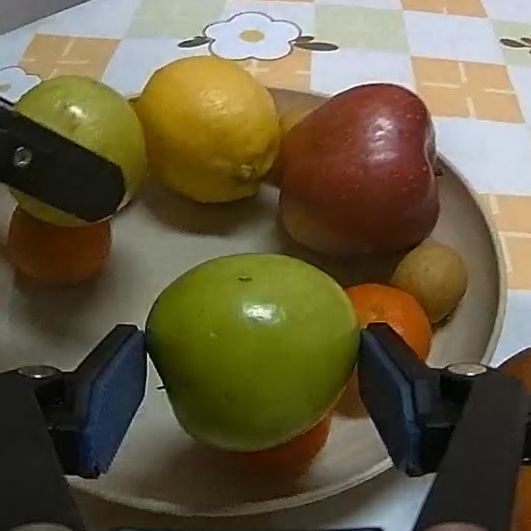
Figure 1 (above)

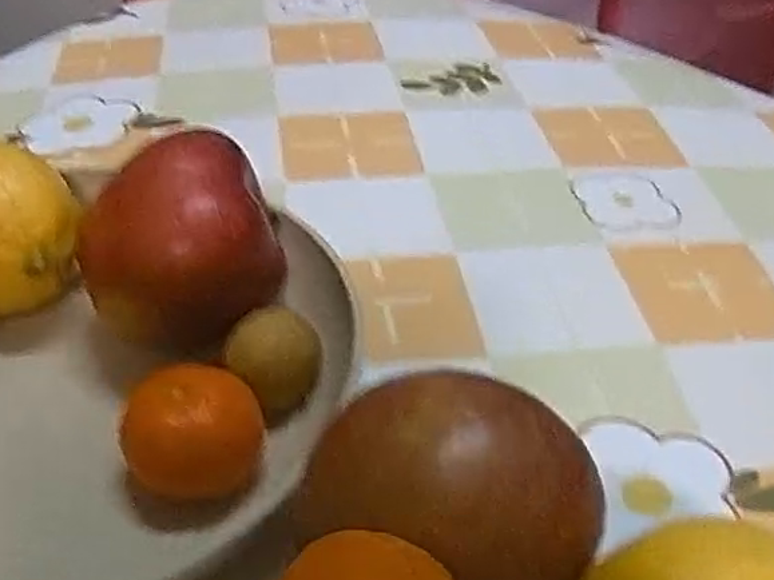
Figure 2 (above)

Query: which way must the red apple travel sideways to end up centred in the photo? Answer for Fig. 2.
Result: right
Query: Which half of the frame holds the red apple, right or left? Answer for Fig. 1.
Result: right
